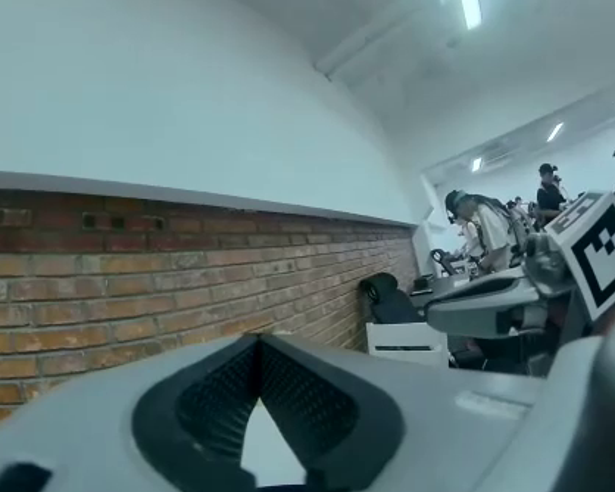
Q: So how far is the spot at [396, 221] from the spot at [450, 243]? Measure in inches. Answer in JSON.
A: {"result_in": 99.5}
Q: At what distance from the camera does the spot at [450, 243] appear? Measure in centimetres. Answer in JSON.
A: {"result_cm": 384.9}
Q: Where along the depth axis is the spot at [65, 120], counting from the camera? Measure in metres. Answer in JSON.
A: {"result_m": 0.260}
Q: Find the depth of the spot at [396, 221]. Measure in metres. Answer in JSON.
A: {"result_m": 2.046}
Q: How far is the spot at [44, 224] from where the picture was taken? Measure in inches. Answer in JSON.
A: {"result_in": 11.7}
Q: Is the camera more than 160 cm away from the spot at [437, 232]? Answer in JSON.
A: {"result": true}
